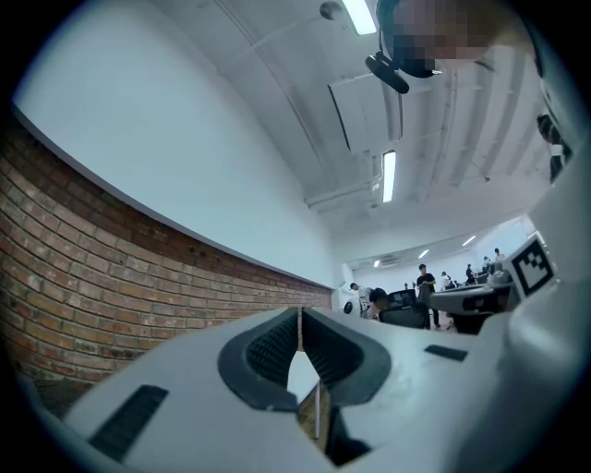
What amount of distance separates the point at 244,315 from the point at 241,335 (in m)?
1.073

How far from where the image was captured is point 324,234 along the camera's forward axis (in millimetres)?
3218

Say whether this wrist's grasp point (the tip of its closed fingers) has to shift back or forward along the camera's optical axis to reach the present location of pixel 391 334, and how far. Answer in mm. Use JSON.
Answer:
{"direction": "back", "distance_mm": 52}

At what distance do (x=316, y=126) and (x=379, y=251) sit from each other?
2.976 m

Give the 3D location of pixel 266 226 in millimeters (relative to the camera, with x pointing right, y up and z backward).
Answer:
(-269, 96, -1223)

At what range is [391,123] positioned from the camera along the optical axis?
1.279 metres

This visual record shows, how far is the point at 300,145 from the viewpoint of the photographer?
182.0 cm

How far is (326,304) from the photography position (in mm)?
2713

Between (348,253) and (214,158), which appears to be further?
(348,253)

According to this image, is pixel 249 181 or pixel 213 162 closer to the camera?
pixel 213 162

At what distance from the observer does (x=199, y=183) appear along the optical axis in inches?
27.26

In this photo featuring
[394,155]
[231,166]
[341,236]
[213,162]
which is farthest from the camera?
[341,236]

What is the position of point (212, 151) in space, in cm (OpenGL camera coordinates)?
(-58.9, 61.1, -80.1)

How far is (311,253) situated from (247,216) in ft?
4.310

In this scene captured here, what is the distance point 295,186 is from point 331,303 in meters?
2.693

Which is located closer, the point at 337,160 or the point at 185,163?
the point at 185,163

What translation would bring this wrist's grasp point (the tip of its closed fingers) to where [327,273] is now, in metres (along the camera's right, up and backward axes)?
(0.611, -0.677, -2.586)

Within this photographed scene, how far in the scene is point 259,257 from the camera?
104.7cm

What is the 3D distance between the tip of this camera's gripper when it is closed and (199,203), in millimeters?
827

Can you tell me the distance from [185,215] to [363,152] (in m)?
2.578

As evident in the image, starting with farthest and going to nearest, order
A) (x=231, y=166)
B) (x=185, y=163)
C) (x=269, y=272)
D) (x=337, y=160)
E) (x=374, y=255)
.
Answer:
(x=374, y=255), (x=337, y=160), (x=269, y=272), (x=231, y=166), (x=185, y=163)

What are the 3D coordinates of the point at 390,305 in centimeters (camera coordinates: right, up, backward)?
(94.8, -68.8, -117.0)

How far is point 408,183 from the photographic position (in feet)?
8.430

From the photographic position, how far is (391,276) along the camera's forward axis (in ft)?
14.820

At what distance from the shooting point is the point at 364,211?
3.368 m

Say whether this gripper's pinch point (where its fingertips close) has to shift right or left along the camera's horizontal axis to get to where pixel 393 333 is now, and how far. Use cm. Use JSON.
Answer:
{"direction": "right", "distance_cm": 4.6}

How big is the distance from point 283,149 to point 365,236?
9.165 ft
